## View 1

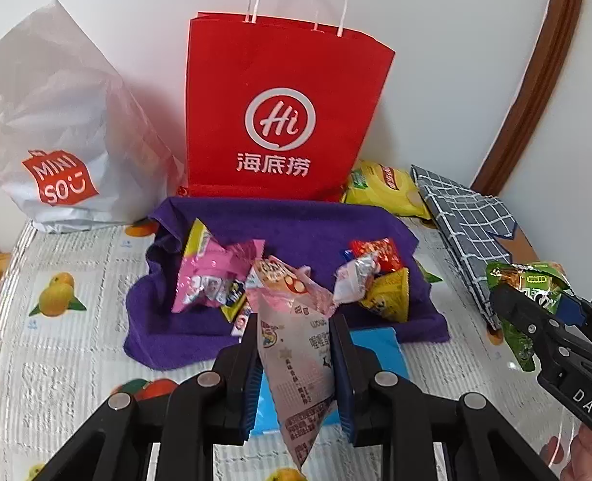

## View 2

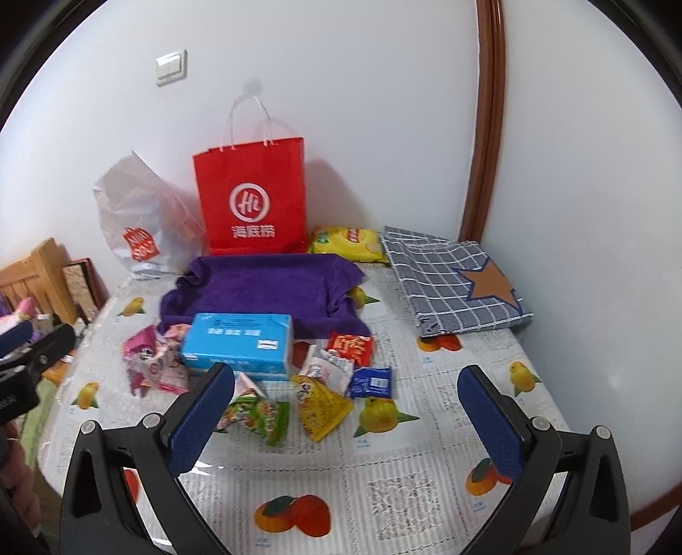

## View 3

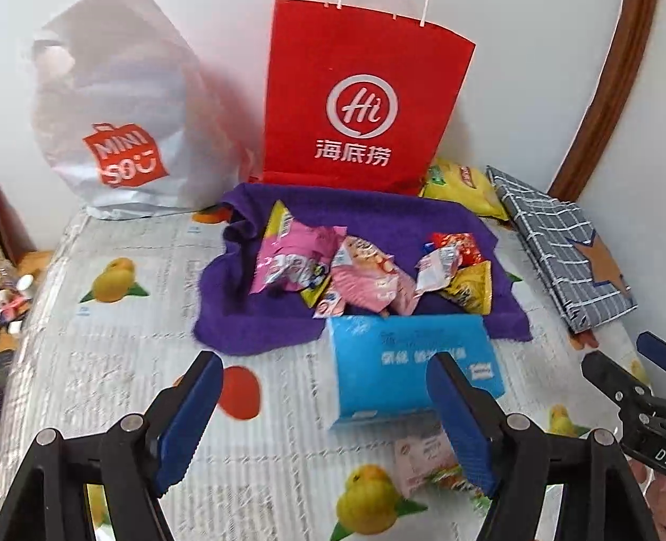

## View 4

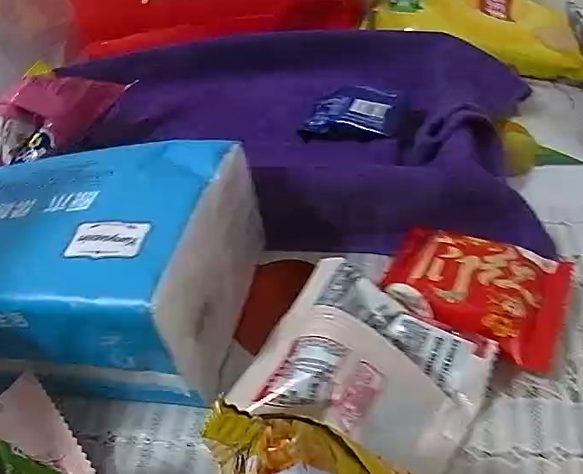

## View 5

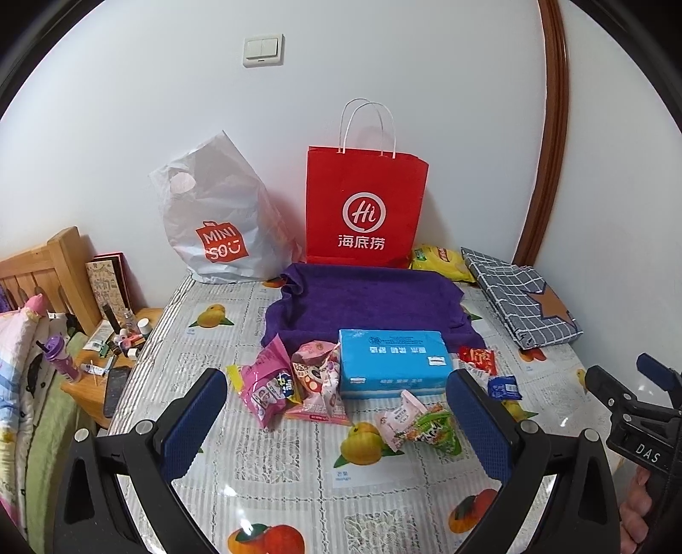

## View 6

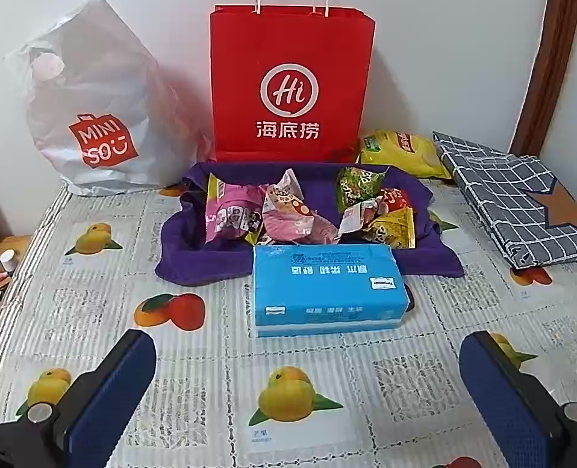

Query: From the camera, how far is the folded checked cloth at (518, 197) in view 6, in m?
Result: Roughly 0.582 m
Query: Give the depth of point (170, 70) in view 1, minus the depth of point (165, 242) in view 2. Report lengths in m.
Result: -0.117 m
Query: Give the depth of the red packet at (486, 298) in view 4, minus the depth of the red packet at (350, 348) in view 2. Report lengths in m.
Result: -0.209 m
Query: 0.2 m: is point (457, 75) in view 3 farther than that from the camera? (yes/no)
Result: Yes
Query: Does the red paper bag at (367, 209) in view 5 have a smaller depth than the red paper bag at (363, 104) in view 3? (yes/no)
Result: No
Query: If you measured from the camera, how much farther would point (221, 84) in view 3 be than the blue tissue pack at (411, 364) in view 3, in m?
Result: Roughly 0.151 m
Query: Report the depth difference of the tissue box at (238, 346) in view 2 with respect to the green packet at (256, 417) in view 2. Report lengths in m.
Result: Roughly 0.059 m
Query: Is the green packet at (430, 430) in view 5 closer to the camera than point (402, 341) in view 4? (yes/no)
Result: No
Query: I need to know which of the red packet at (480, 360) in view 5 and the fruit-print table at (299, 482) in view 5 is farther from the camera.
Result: The red packet
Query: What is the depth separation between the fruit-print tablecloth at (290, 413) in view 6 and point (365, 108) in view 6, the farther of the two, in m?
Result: Roughly 0.360 m
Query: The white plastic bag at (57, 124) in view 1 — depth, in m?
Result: Roughly 0.211 m
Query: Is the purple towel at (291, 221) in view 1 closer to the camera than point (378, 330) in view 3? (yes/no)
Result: No
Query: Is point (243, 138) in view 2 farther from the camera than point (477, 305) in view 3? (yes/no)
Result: Yes
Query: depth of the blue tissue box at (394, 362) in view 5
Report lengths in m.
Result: Roughly 0.322 m
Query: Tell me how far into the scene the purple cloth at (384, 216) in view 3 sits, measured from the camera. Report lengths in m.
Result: Roughly 0.451 m
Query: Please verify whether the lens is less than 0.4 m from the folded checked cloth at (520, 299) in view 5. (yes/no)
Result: No
